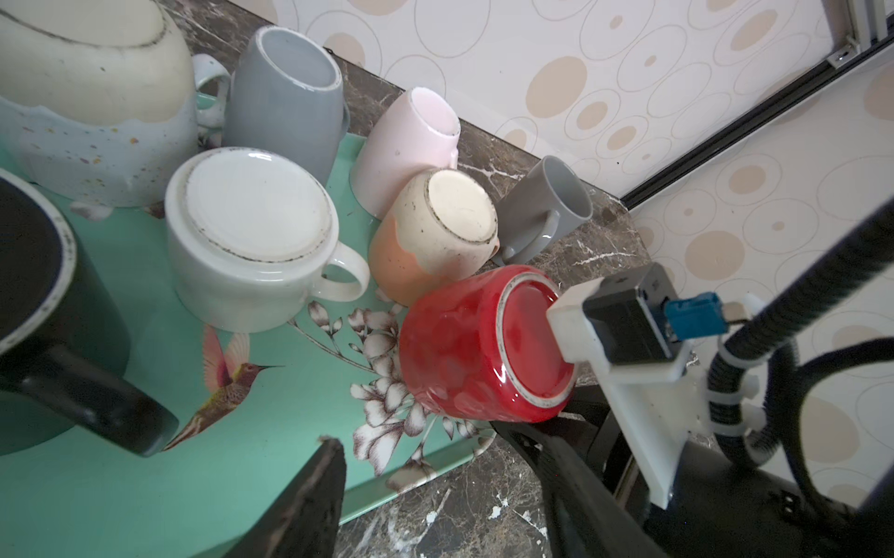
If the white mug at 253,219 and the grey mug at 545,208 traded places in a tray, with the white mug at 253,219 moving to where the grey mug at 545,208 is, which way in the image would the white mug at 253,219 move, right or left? right
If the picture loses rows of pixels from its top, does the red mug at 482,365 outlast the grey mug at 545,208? yes
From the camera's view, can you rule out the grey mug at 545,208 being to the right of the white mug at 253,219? no
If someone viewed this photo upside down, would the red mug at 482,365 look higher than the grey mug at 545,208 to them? yes
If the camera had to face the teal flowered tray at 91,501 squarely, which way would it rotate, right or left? left
